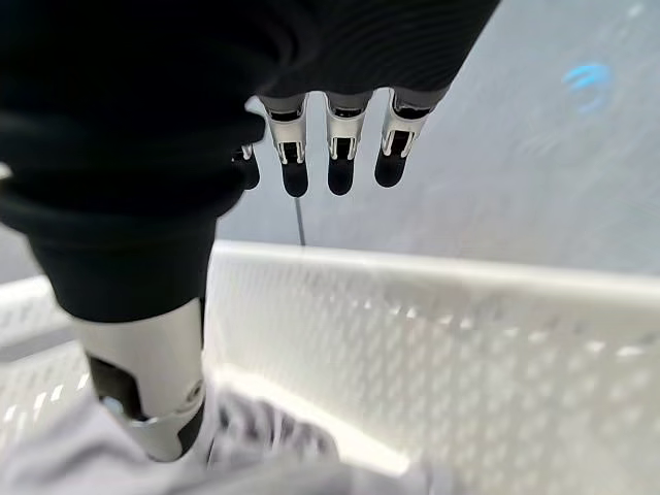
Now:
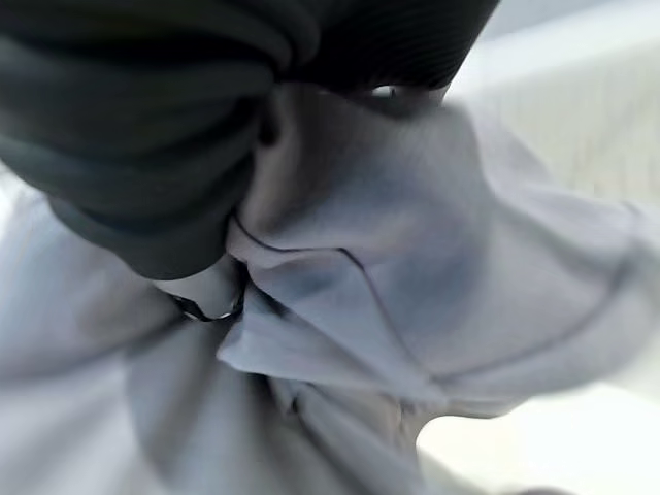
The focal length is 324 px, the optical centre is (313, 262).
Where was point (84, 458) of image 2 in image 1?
out of view
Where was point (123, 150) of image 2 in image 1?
on the gripper
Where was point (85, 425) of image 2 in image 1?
out of view
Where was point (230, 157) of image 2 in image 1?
on the gripper
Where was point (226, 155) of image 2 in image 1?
on the gripper
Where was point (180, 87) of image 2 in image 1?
on the gripper
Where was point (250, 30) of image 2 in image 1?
on the gripper
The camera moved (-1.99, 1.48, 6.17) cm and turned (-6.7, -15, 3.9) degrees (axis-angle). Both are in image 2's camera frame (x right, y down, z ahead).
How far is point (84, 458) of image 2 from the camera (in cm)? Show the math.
In image 1: out of view, so can't triangulate
Depth ≈ 9.1 cm
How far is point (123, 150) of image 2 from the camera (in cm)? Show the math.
In image 1: it moves with the camera, so can't triangulate
Depth ≈ 4.4 cm
